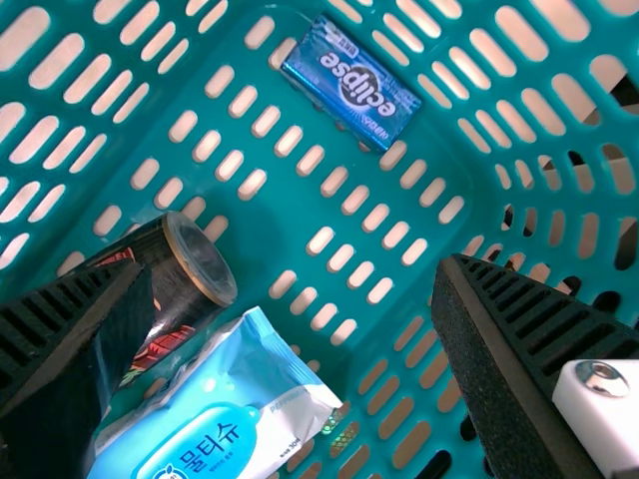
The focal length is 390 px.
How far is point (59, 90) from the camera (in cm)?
15.2
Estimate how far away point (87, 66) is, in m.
0.155
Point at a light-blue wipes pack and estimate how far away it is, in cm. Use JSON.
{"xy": [224, 399], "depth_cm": 20.6}
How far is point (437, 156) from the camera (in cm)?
25.1
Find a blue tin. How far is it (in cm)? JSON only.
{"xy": [351, 85], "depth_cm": 21.8}
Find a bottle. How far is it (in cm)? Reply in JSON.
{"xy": [189, 274], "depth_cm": 18.3}
